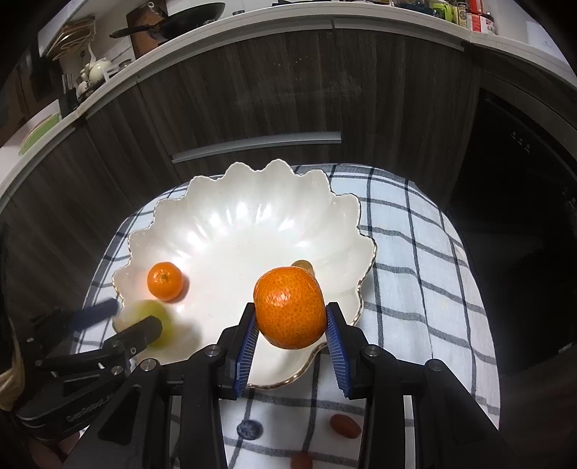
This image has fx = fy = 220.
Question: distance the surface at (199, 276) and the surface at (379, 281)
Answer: 21.5 centimeters

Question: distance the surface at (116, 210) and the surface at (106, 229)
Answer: 10.8 centimeters

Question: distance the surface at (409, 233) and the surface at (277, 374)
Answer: 22.6 centimeters

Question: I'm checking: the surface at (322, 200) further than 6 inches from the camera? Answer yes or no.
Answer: Yes

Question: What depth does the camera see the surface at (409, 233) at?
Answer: 25.6 centimeters

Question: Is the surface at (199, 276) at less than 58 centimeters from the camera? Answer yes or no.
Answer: Yes

